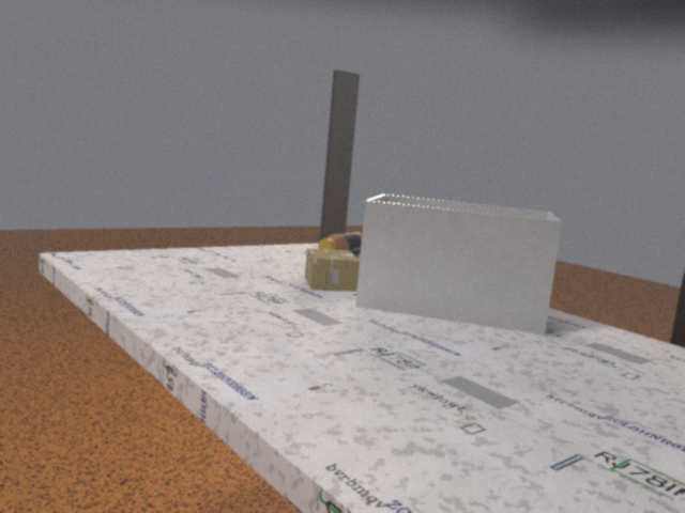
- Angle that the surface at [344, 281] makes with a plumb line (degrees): 0
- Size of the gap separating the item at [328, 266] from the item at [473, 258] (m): 0.015
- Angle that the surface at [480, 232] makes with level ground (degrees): 90
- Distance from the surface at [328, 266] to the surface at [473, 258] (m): 0.201
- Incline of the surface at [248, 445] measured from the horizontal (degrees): 90
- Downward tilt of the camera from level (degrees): 10
